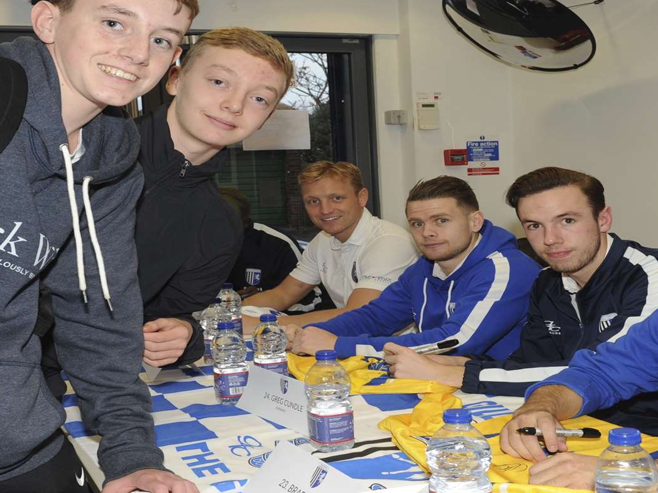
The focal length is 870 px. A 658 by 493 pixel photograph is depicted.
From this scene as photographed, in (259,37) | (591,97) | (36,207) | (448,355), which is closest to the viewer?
(36,207)

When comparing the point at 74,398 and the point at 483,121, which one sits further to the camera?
the point at 483,121

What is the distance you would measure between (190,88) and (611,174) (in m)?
3.66

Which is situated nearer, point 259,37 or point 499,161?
point 259,37

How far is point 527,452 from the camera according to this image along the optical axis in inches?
58.5

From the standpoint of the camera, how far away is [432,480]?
123cm

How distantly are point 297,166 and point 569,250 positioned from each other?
3.45 metres

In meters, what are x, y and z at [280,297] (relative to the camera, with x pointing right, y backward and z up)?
(-0.23, -4.22, -0.25)

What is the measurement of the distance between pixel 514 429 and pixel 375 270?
2272 mm

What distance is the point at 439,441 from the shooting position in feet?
4.51

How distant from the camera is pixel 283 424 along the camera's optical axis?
6.15 feet

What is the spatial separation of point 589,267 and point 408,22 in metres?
3.50

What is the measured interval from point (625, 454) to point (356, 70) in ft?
15.9

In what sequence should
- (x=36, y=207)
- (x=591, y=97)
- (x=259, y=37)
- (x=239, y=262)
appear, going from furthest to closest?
(x=591, y=97) > (x=239, y=262) > (x=259, y=37) > (x=36, y=207)

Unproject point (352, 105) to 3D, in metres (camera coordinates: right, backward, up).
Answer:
(0.16, -5.79, 0.94)

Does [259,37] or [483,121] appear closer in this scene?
[259,37]

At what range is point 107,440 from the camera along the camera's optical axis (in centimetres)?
157

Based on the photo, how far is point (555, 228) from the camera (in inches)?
96.4

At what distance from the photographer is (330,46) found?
5697mm

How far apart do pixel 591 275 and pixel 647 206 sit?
8.85ft

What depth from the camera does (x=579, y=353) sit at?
1999 mm

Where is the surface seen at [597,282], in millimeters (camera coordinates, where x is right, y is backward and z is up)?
(745, -2373, -101)

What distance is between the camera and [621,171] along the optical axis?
5.06m
